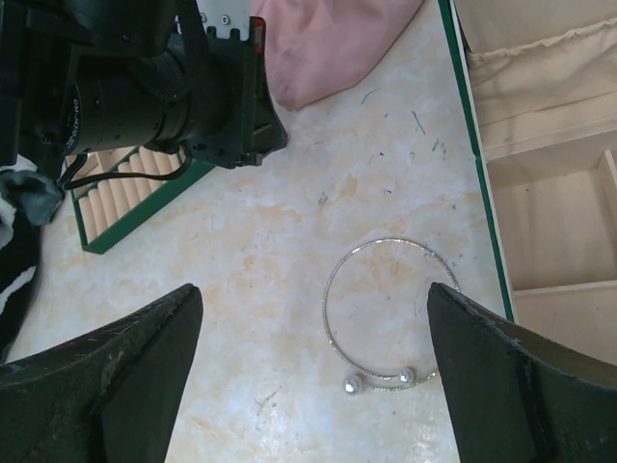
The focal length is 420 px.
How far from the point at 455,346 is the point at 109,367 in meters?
0.088

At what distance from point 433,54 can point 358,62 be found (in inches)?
2.50

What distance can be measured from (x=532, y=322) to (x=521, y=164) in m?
0.101

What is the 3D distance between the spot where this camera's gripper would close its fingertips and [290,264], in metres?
0.212

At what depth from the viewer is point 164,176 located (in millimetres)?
407

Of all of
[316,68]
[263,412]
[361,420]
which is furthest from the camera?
[316,68]

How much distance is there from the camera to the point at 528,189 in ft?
0.923

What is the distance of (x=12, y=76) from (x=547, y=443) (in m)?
0.220

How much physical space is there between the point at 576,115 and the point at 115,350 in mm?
256

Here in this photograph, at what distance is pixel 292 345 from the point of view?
13.43 inches

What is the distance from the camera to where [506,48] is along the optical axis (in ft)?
0.674

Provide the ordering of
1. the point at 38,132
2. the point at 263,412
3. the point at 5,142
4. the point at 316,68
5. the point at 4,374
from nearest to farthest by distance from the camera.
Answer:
the point at 4,374 < the point at 5,142 < the point at 38,132 < the point at 263,412 < the point at 316,68

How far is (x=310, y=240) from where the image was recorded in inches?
14.01

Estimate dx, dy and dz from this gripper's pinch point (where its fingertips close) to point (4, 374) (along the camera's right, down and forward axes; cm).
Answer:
(-5.4, 0.3, -7.7)

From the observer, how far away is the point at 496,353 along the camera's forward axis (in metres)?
0.090

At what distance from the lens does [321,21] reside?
39.1 centimetres

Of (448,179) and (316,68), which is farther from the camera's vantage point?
(316,68)

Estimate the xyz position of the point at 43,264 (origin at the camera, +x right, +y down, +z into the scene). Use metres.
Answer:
(-0.321, 0.040, 0.514)

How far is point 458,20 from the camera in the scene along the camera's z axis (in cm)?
17.8

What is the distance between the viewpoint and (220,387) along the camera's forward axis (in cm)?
36.3

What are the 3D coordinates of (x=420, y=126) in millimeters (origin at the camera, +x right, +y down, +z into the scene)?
(91, -85, 335)

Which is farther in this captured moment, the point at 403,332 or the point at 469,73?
the point at 403,332

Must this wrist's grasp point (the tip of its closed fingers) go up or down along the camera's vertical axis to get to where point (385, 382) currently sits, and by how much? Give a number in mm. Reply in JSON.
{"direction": "down", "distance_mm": 89}

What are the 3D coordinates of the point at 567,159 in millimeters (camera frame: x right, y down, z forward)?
(161, -45, 251)

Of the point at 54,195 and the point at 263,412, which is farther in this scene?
the point at 54,195

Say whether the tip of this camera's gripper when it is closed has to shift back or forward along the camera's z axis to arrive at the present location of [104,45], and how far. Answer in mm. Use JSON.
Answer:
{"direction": "forward", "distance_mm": 35}

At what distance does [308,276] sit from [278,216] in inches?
2.51
